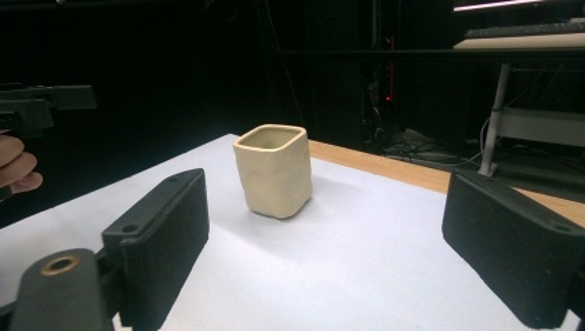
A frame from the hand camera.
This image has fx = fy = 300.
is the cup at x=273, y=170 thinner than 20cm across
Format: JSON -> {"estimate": true}
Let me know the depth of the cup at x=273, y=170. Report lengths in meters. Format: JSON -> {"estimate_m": 0.369}
